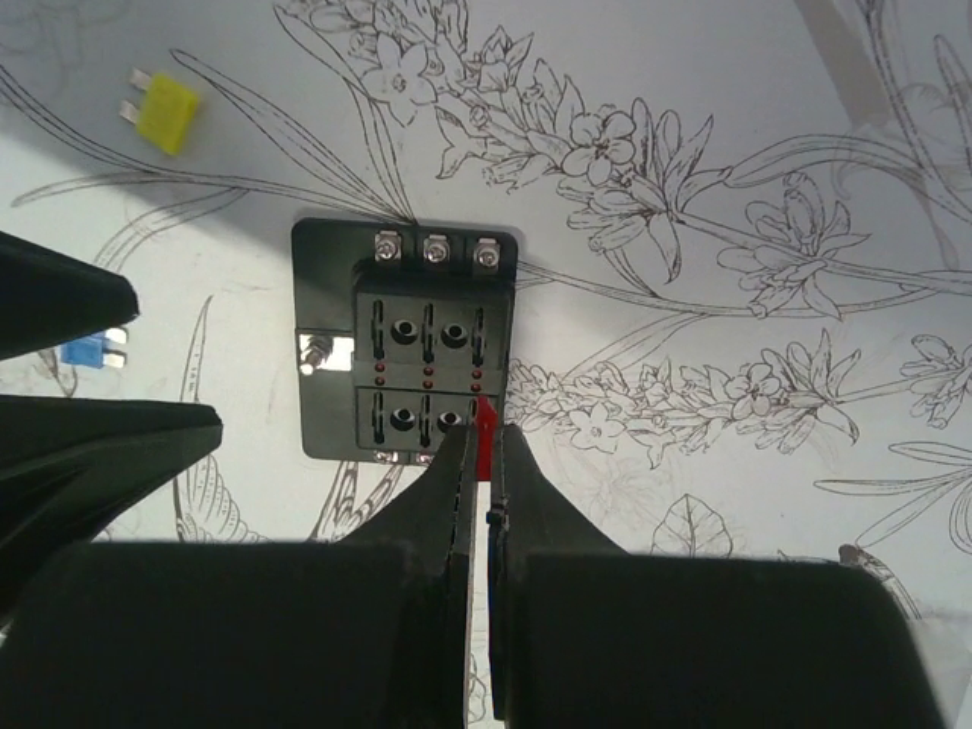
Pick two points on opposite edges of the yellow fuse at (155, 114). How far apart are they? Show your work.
True span ~ 1.9 cm
Opposite edges: (146, 139), (169, 78)
Apparent span = sqrt((169 - 146)**2 + (139 - 78)**2) = 65 px
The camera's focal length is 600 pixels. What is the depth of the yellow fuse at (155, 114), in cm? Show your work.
Depth = focal length * true span / apparent span = 600 * 1.9 / 65 = 17.5 cm
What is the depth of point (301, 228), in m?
0.184
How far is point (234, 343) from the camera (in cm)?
20.3
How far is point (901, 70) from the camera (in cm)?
17.0
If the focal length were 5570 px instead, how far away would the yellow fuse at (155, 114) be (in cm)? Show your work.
Depth = focal length * true span / apparent span = 5570 * 1.9 / 65 = 162.8 cm
